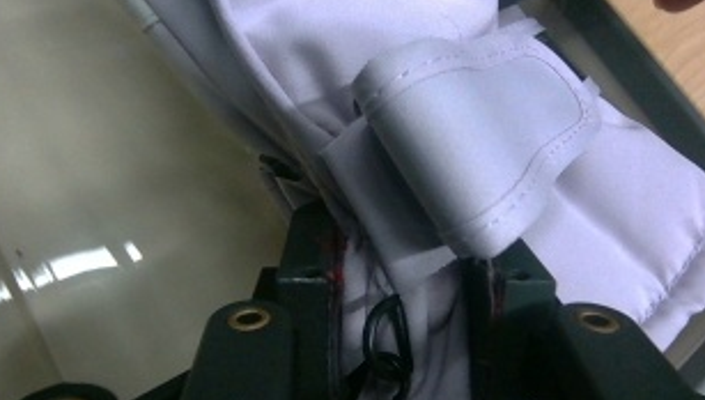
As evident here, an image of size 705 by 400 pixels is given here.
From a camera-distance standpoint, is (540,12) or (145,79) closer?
(540,12)

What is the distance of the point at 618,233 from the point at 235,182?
127 mm

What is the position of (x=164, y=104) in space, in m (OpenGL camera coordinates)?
(-0.072, 0.036, -0.190)

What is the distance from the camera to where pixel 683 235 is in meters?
0.114

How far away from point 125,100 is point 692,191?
0.182 metres

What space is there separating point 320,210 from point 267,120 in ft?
0.068

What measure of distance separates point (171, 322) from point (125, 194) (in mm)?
48

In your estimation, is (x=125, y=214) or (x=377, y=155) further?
(x=125, y=214)

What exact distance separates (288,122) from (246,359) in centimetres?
4.5

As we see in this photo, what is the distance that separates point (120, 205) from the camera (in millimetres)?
168

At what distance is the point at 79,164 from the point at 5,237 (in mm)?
33

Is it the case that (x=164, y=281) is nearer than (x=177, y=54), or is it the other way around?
(x=177, y=54)

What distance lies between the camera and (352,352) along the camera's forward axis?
0.089 m

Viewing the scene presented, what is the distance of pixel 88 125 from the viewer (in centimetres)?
17.7

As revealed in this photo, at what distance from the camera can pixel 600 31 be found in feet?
0.524

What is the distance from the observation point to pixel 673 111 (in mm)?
151

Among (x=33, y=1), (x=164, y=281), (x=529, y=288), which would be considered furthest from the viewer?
(x=33, y=1)

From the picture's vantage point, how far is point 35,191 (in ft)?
0.529

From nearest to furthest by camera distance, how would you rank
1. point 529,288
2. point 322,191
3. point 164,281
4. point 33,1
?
point 529,288
point 322,191
point 164,281
point 33,1

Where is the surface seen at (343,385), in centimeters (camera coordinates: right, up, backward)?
(-0.2, -3.3, -8.7)

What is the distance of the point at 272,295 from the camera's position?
0.083 metres

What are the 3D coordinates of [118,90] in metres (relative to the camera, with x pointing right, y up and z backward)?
(-0.088, 0.041, -0.187)

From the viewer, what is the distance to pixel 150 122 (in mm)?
185
